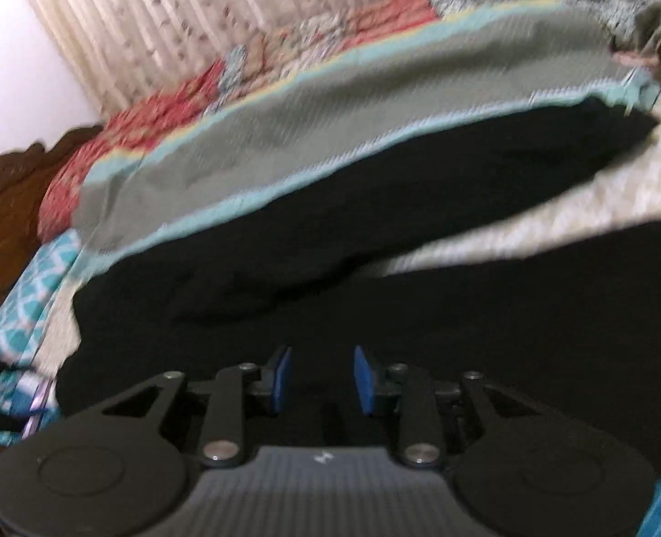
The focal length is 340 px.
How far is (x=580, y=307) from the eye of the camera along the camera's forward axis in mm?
163

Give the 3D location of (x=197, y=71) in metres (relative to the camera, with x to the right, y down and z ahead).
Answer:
(-0.536, -0.807, 1.148)

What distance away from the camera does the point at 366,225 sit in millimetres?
308

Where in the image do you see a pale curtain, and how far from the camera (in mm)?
[182,28], 1030 mm

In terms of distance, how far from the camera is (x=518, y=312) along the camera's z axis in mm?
172

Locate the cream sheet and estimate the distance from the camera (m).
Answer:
(556,216), 0.221 m

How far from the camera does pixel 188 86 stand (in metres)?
1.003

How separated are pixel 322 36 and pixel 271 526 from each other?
104.5 centimetres

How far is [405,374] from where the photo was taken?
0.095 metres

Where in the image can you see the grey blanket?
(282,129)

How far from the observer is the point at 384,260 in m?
0.279

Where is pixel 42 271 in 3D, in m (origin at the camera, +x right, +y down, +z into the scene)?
(-0.803, 0.002, 0.704)

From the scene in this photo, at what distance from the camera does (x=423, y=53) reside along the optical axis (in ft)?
1.529

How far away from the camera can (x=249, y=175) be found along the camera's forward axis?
59.5 centimetres

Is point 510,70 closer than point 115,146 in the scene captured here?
Yes

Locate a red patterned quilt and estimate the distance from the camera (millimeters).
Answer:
(168, 111), 977 millimeters

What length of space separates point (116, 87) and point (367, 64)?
135.8 cm

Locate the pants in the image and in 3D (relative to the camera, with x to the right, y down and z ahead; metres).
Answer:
[374,234], at (0.038, -0.029, 0.295)

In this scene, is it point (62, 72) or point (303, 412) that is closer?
point (303, 412)

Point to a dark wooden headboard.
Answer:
(4, 197)

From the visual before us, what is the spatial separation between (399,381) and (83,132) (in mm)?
1674

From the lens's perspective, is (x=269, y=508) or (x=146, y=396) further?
(x=146, y=396)

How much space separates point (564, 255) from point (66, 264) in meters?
1.032
